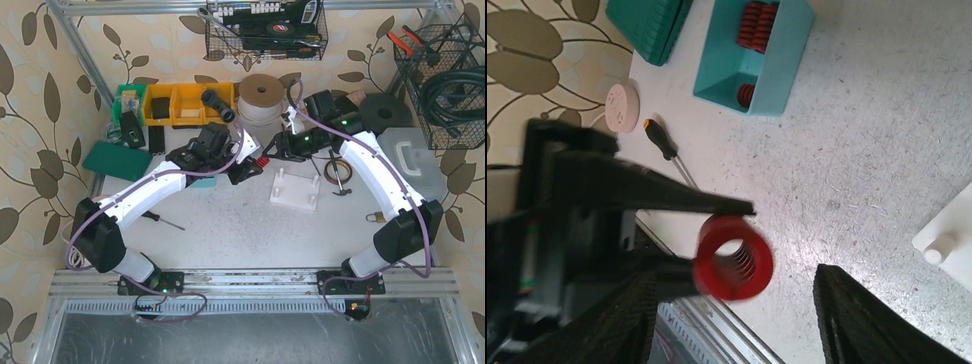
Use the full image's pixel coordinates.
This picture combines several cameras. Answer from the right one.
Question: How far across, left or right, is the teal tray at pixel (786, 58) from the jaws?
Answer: right: 6.1 centimetres

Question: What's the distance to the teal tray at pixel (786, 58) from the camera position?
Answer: ~33.5 centimetres

